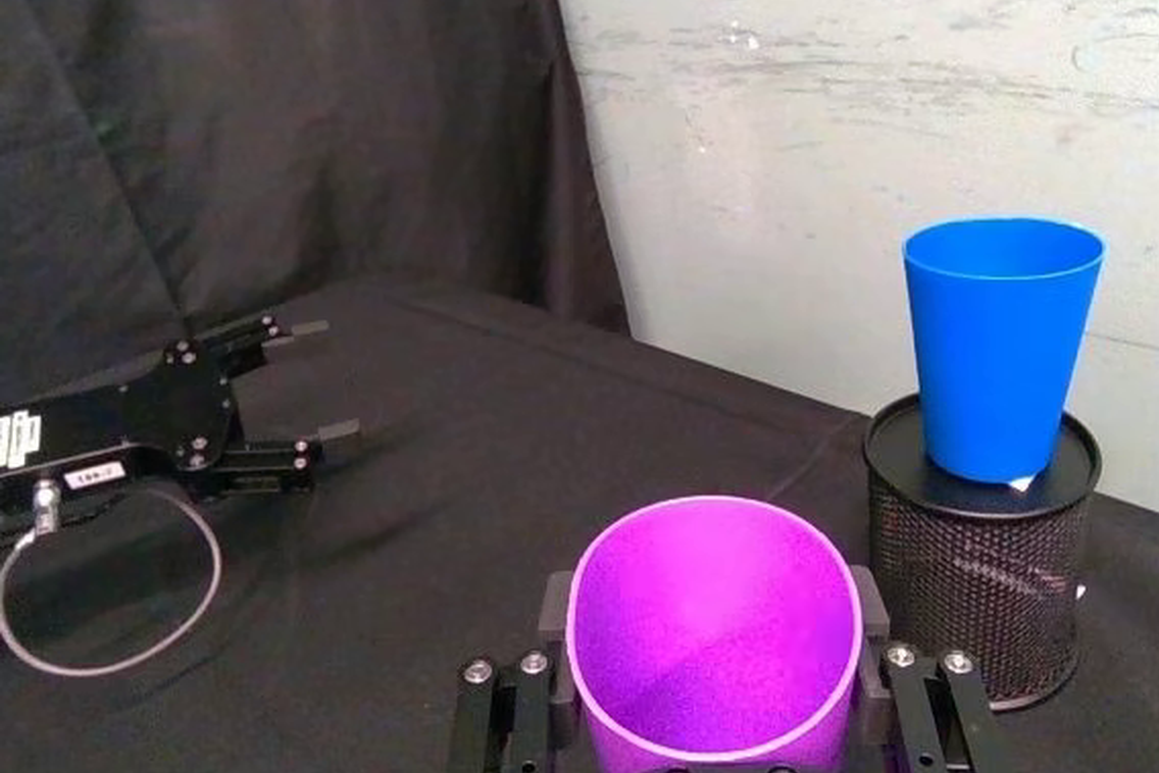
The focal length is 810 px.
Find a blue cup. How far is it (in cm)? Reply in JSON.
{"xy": [1000, 286], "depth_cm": 24.6}
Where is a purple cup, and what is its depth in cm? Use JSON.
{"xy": [715, 610], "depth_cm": 16.6}
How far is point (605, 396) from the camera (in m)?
0.573
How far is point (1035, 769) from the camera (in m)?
0.288
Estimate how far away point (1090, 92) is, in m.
0.586
